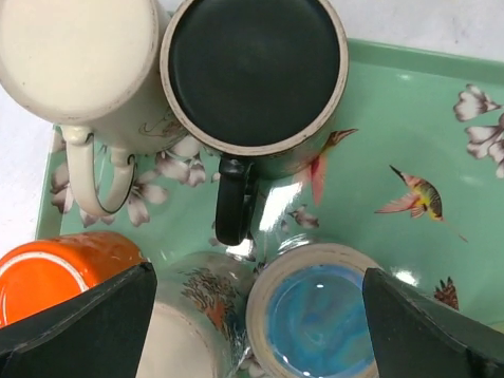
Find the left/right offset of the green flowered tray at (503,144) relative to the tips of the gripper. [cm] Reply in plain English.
The lateral move that lines the hand up with the green flowered tray at (503,144) is 18.4cm right.
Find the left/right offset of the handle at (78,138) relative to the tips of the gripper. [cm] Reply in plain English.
The lateral move that lines the hand up with the handle at (78,138) is 10.8cm left.
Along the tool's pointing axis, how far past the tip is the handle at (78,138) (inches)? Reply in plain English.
Depth-wise, along the approach, the handle at (78,138) lies in front of the fingers by 4.3in.
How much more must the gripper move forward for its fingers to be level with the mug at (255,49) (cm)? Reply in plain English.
The approach-axis offset between the TCP and the mug at (255,49) is 13.4cm.
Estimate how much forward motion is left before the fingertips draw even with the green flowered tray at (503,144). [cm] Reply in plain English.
Only counting the approach direction, the green flowered tray at (503,144) is forward of the fingertip plane by 17.5cm.
